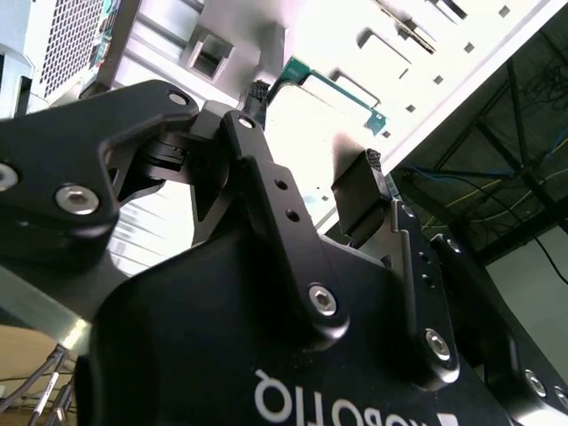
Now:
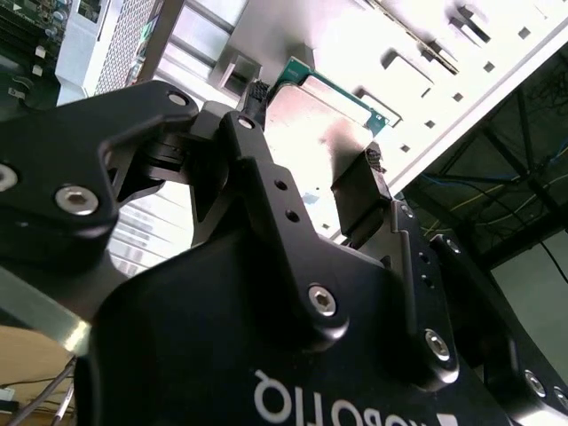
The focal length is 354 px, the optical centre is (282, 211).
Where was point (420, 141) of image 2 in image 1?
[400, 127]
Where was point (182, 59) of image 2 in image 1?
[150, 38]
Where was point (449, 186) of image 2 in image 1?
[444, 182]
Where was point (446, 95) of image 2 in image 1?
[426, 77]
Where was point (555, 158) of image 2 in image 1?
[550, 153]
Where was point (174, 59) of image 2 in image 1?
[142, 38]
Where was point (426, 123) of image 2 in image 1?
[407, 108]
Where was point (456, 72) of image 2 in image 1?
[433, 51]
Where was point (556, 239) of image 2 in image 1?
[552, 235]
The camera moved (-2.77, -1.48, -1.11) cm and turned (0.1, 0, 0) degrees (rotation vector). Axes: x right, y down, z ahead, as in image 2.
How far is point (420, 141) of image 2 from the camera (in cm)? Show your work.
In image 1: (400, 127)
Lens distortion: small
Without the rotation = (400, 127) rotated by (-0.1, 0, 0) degrees = (400, 128)
Disparity in x = 400 − 420 = -20 px
Pixels from centre = 400 − 282 = 118 px
Depth = (focal length × move right − pixels from centre × move ahead) ÷ disparity = (354 × (-2.77) − 118 × (-1.11)) ÷ (-20) = (-980.58 − (-130.98)) ÷ (-20) = -849.6 ÷ (-20) = 42.5 cm
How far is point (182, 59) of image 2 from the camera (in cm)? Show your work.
In image 1: (150, 38)
Lens distortion: small
Without the rotation = (150, 38) rotated by (-0.1, 0, 0) degrees = (150, 39)
Disparity in x = 150 − 182 = -32 px
Pixels from centre = 150 − 282 = -132 px
Depth = (focal length × move right − pixels from centre × move ahead) ÷ disparity = (354 × (-2.77) − (-132) × (-1.11)) ÷ (-32) = (-980.58 − 146.52) ÷ (-32) = -1127.1 ÷ (-32) = 35.2 cm
